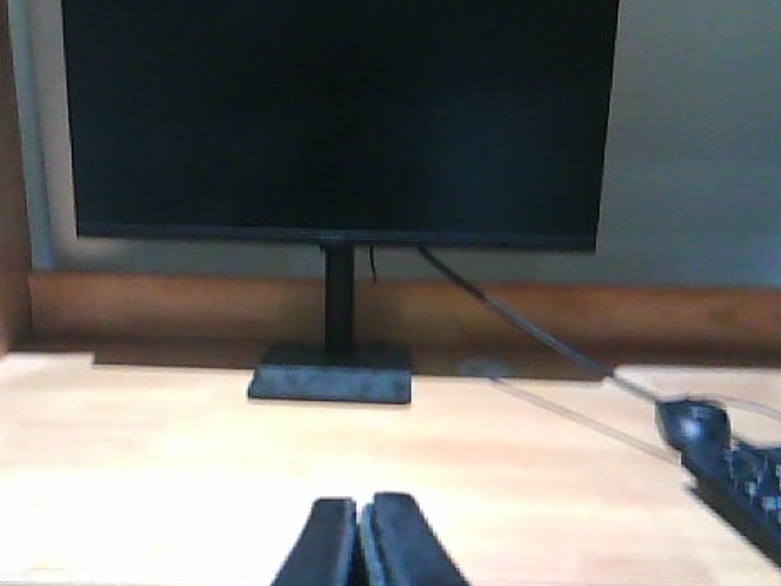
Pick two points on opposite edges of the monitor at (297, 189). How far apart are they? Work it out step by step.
Physical span ≈ 53.1 cm
Endpoints: (74, 189), (600, 189)
Apparent span = 600 − 74 = 526 px
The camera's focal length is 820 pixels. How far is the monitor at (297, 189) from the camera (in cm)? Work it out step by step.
Depth = focal length × physical span / apparent span = 820 × 53.1 / 526 = 82.8 cm
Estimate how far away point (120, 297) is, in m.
1.035
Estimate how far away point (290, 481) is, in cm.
68.9
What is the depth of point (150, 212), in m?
0.848
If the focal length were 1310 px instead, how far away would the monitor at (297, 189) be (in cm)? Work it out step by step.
Depth = focal length × physical span / apparent span = 1310 × 53.1 / 526 = 132.2 cm
